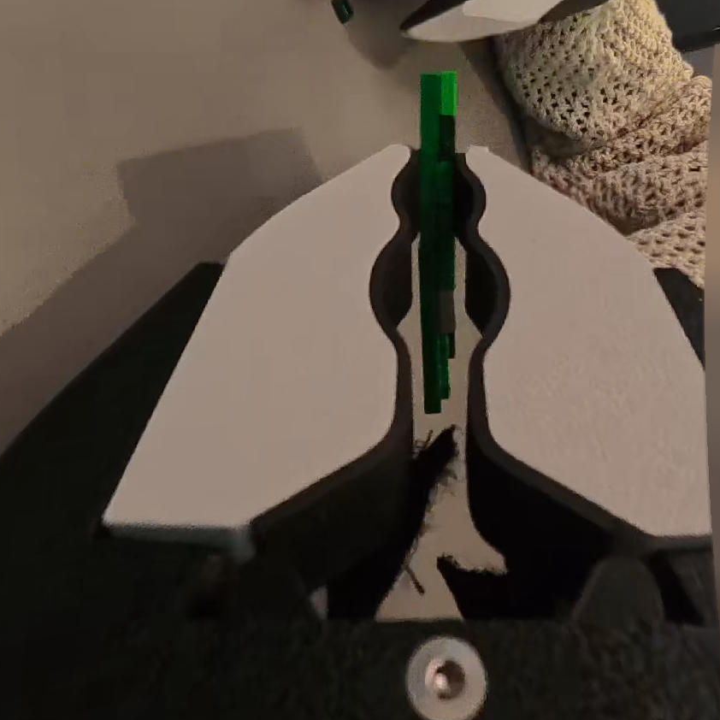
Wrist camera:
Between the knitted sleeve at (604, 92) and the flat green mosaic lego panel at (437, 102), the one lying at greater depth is the knitted sleeve.
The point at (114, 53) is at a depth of 12.0 cm.
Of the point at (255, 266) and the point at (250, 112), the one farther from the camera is the point at (250, 112).
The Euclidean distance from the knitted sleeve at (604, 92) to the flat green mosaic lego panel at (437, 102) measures 32.8 cm.
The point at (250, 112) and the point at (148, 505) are 11.0 cm apart.
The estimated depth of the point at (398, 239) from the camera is 9.9 cm.
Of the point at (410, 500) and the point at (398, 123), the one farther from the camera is the point at (398, 123).
